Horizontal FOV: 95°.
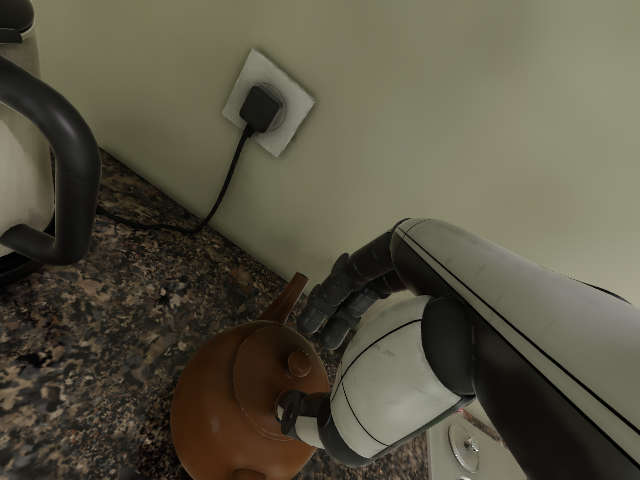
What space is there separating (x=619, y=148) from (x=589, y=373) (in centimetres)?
34.5

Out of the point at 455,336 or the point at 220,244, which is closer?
the point at 455,336

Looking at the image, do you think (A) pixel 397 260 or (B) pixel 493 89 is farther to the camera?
(B) pixel 493 89

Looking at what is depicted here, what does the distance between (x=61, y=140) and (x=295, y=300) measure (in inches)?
9.57

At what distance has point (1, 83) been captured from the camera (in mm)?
162

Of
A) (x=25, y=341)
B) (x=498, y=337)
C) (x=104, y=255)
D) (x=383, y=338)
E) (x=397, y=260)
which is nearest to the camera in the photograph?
(x=498, y=337)

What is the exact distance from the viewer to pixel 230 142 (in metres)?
0.378

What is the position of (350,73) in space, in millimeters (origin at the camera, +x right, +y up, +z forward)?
(32, 174, 306)

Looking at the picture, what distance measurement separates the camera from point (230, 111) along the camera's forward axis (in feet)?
1.141

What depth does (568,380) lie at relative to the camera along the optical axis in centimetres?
6.3

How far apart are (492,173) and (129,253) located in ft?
1.422

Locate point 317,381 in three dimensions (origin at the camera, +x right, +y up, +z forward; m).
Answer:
(-0.002, -0.122, 0.251)

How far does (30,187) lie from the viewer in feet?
0.789

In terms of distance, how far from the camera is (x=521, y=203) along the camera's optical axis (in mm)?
333

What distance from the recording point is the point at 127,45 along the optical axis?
34.5 centimetres

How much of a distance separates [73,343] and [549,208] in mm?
508

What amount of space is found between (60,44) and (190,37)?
18.4 cm

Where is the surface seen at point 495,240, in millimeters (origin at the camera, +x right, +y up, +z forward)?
(218, -1, 363)

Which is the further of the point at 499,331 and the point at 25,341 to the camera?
the point at 25,341

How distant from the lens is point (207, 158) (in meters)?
0.399

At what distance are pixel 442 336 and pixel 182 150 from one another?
0.414 m

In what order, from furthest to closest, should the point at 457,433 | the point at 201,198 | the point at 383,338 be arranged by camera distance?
the point at 457,433 → the point at 201,198 → the point at 383,338

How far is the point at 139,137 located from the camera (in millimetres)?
407
